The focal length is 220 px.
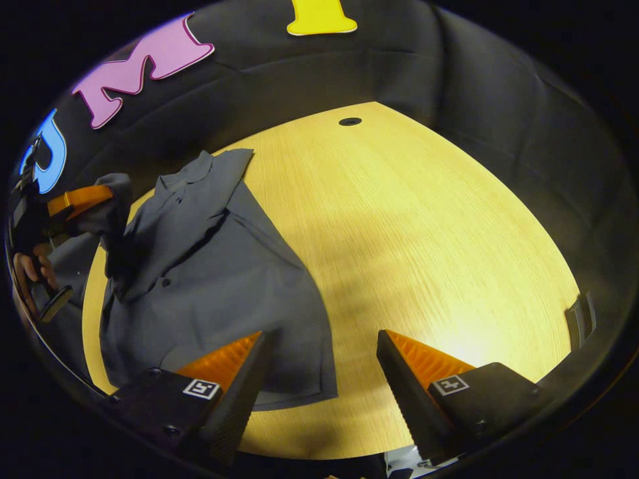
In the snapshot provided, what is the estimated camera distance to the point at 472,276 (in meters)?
0.18

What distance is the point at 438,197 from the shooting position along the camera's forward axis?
0.813ft

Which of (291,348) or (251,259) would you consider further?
(251,259)

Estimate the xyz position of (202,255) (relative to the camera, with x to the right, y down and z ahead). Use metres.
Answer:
(-0.175, 0.027, 0.286)

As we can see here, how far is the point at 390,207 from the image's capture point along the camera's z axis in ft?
0.85

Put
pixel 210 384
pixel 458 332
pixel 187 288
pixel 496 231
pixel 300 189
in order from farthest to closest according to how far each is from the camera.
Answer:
pixel 300 189 → pixel 187 288 → pixel 496 231 → pixel 458 332 → pixel 210 384

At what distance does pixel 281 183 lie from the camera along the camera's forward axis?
346 millimetres

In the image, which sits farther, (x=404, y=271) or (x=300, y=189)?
(x=300, y=189)

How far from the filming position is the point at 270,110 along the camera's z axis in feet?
1.51

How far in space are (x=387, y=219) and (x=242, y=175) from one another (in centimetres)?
31.0

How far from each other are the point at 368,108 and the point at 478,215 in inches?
18.38

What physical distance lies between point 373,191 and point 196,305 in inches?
11.59

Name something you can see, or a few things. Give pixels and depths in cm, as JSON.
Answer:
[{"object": "wooden table", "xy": [423, 226], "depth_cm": 23.0}, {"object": "grey collared shirt", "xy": [209, 279], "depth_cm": 25.5}]

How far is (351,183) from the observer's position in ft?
1.00

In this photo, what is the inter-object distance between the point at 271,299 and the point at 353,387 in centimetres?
13.4

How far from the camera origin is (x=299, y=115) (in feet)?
1.67

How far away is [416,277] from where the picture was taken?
19.8 cm

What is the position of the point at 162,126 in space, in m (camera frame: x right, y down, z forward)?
(-0.391, -0.327, 0.351)
